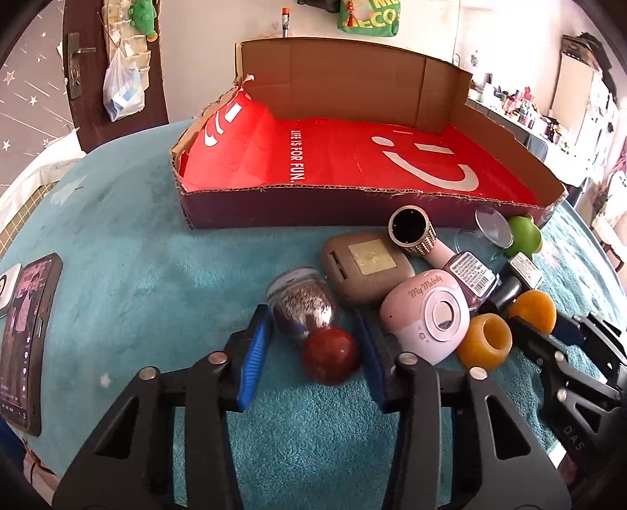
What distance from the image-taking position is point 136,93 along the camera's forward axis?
60.3cm

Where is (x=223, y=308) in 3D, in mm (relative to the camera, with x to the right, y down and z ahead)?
(-49, 32, 126)

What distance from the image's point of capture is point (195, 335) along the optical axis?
0.113m

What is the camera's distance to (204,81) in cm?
102.0

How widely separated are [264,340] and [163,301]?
0.241 feet

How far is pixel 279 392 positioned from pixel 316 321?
0.127 feet

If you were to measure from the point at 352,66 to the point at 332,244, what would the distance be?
1.009ft

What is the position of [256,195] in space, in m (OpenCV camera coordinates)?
(-0.033, -0.033, 0.139)

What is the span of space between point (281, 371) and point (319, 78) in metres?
0.367

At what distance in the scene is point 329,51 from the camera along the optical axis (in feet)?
0.860

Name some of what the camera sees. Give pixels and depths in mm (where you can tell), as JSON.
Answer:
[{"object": "dark red ball", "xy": [331, 355], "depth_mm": 90}, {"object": "red-lined cardboard box", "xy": [314, 206], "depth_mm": 151}, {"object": "silver glitter ball", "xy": [304, 308], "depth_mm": 105}, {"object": "phone", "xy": [28, 341]}, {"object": "brown compact", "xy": [366, 267], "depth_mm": 130}]

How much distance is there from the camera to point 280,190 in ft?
0.448

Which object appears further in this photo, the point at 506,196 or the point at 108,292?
the point at 506,196

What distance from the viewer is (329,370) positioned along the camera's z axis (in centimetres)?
9.0

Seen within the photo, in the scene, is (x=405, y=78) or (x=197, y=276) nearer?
(x=197, y=276)

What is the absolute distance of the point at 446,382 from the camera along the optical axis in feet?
0.213

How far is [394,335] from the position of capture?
0.093 meters

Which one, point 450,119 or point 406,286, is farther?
point 450,119
